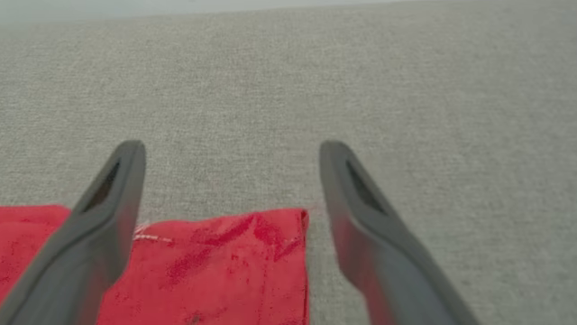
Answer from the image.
Which is nearer in depth, point 187,188 or point 549,36?

point 187,188

camera to point 408,5 distance pls
I need it in millimeters.

386mm

Work out which of point 514,265 and point 499,139 is closer to the camera.

point 514,265

Say the depth of point 204,226. I need it in millimeters.

198mm

